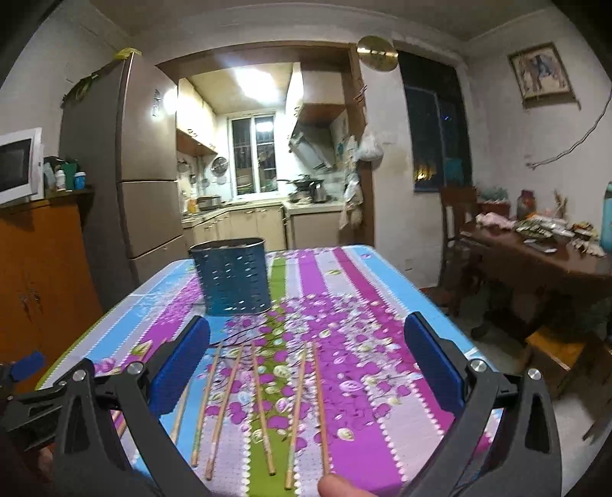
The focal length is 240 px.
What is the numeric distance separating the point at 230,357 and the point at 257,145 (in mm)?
3738

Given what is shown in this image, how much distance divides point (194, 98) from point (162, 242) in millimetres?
2035

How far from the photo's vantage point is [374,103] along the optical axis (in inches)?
55.72

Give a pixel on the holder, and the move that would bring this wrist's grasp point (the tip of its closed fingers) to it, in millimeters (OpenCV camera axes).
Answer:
(233,279), offset (-141, 14, 299)

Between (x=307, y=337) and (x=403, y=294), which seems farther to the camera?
(x=403, y=294)

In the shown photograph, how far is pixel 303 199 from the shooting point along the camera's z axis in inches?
91.45

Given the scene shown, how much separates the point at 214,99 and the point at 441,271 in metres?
3.380

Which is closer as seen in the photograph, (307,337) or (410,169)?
(307,337)

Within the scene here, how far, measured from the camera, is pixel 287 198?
3193mm

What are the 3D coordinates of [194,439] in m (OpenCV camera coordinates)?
(-0.124, 0.205, 0.174)

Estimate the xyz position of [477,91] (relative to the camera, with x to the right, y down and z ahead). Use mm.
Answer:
(1693, -1613, 1439)

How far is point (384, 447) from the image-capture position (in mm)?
166

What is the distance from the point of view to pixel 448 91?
1547 mm

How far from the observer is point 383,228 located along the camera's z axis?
1.667 metres

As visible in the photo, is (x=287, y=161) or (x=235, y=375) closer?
(x=235, y=375)

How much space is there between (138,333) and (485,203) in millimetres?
2290

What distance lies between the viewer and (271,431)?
0.200 m

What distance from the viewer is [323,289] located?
543mm
